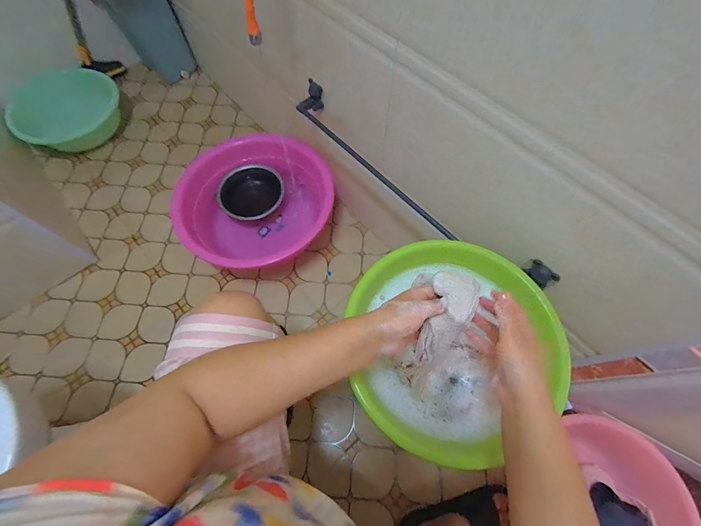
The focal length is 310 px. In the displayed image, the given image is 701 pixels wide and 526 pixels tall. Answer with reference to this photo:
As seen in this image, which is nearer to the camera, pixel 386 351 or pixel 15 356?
pixel 386 351

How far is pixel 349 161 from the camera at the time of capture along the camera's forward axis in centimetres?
98.7

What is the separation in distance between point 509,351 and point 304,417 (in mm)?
597

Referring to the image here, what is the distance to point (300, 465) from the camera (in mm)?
737

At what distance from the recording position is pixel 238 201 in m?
1.002

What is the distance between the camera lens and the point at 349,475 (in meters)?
0.730

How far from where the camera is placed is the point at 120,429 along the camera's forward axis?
0.863ft

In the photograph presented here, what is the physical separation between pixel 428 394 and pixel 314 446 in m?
0.405

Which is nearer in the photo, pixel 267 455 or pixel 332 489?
pixel 267 455

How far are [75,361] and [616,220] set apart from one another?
4.061 ft

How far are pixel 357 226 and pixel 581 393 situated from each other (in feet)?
2.326

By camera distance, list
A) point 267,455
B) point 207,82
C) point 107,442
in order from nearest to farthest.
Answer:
point 107,442
point 267,455
point 207,82

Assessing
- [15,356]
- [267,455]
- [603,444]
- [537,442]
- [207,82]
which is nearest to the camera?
[537,442]

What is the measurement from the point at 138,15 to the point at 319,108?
3.094 feet

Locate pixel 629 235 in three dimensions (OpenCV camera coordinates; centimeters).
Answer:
(38.7, -3.9, 43.2)

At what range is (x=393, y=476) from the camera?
28.50 inches

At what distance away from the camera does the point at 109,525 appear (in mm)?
197

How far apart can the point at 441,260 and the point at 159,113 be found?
1.214 m

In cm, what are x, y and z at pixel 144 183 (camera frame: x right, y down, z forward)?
(-72.4, -28.0, 109.4)

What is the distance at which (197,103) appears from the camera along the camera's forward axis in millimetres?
1199

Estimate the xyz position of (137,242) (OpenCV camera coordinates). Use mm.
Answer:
(-684, -67, 1003)

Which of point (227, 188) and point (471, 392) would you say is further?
point (227, 188)

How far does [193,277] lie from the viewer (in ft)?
3.150
